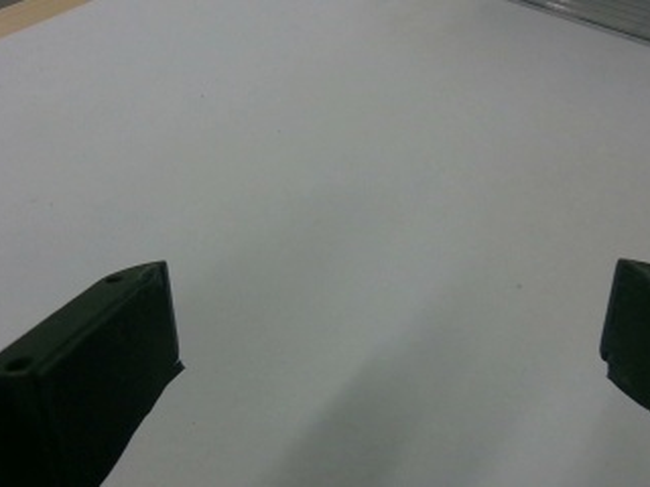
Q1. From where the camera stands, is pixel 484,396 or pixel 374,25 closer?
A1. Pixel 484,396.

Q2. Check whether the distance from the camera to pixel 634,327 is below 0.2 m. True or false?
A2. True.

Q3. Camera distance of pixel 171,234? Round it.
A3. Roughly 0.20 m.

